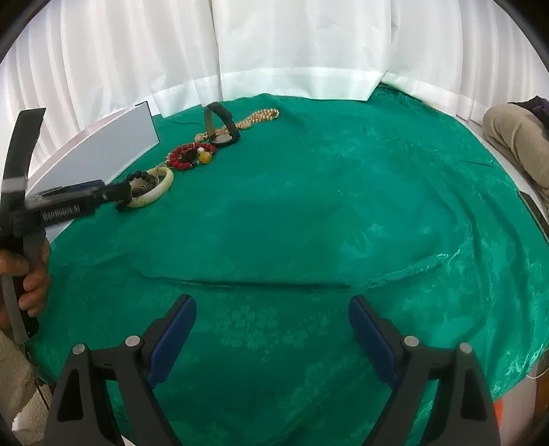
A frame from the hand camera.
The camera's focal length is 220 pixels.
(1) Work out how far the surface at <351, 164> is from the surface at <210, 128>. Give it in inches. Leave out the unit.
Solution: 8.6
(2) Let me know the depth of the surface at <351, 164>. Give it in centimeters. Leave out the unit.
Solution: 23.7
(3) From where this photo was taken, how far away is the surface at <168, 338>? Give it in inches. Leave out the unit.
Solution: 2.7
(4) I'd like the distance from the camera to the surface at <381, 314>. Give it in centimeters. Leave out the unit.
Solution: 11.4
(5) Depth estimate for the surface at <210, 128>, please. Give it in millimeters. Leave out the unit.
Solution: 308
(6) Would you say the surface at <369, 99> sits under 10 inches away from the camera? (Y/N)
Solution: N
